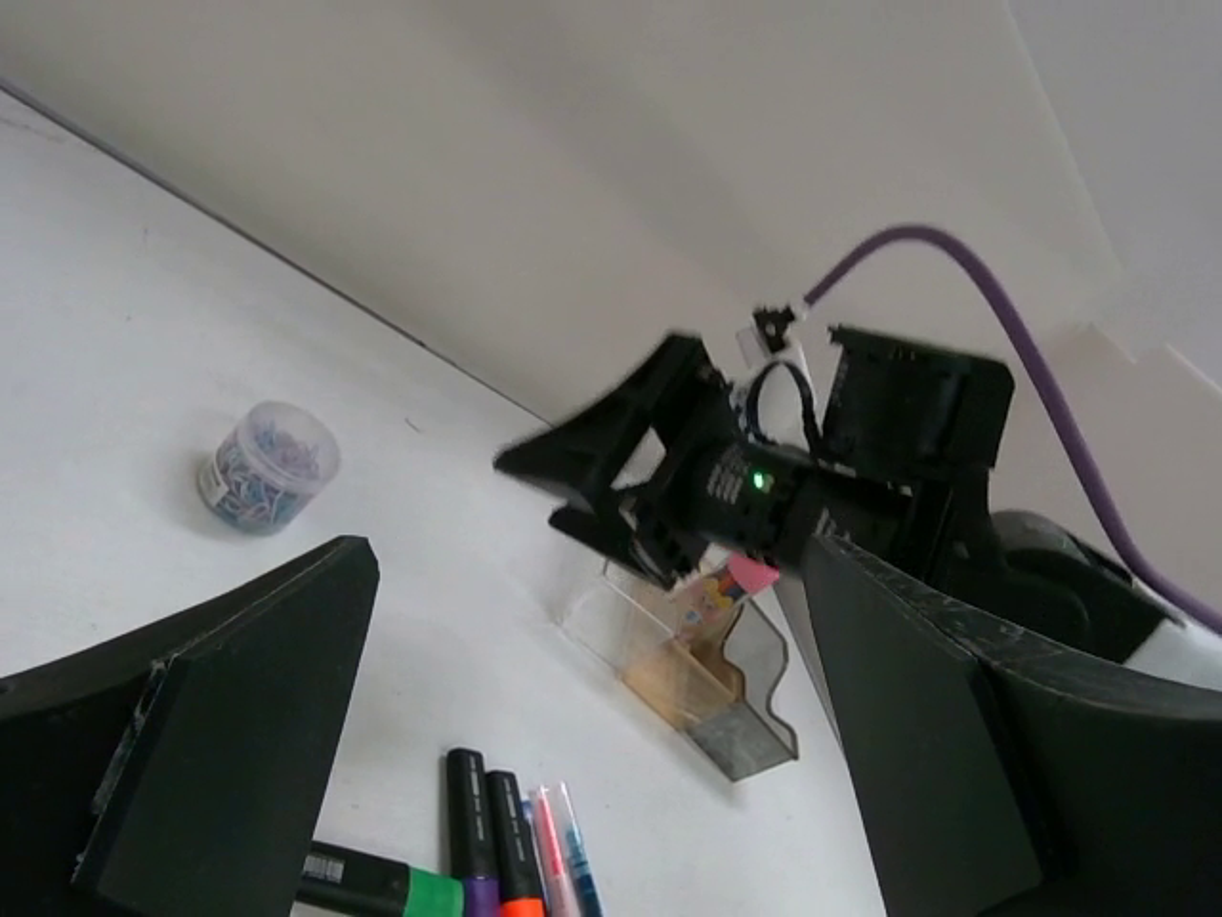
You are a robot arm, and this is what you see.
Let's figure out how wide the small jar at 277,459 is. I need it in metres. About 0.055 metres
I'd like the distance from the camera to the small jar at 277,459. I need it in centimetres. About 42.0 centimetres
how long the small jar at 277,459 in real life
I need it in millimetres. About 77 millimetres
